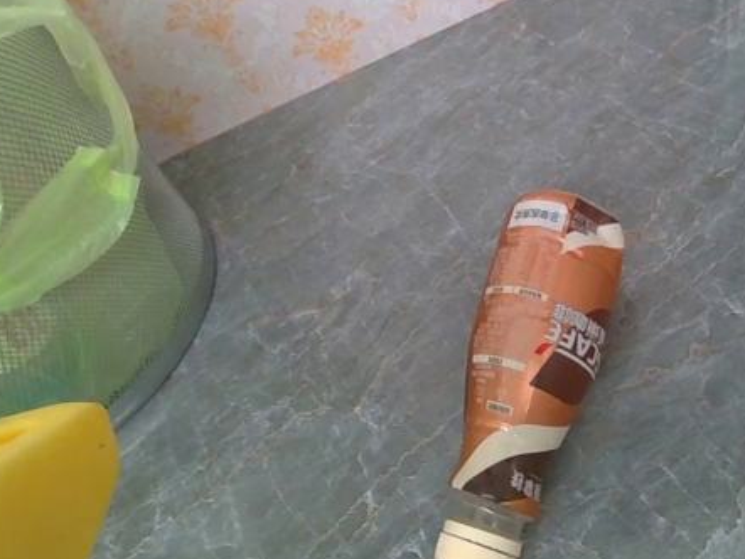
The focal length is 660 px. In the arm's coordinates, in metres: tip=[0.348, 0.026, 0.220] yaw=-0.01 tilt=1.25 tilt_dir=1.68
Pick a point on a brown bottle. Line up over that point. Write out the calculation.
Brown bottle: pixel (555, 273)
Where the gripper would land: below the image
Offset right in the image ~ 0.002 m
Offset up in the image ~ 0.132 m
Image right, in the arm's axes = (cos(yaw), sin(yaw)) = (cos(-0.01), sin(-0.01)) = (1.000, -0.010)
Image up, in the arm's axes = (-sin(yaw), cos(yaw)) = (0.010, 1.000)
Move = offset right * image right + offset up * image up = 0.002 * (1.000, -0.010) + 0.132 * (0.010, 1.000) = (0.003, 0.132) m
Goal = tip + move = (0.348, 0.026) + (0.003, 0.132) = (0.351, 0.158) m
Distance to move = sqrt(0.003**2 + 0.132**2) = 0.132 m
Lined up before moving (within 0.02 m)? 0.132 >= 0.02, so no
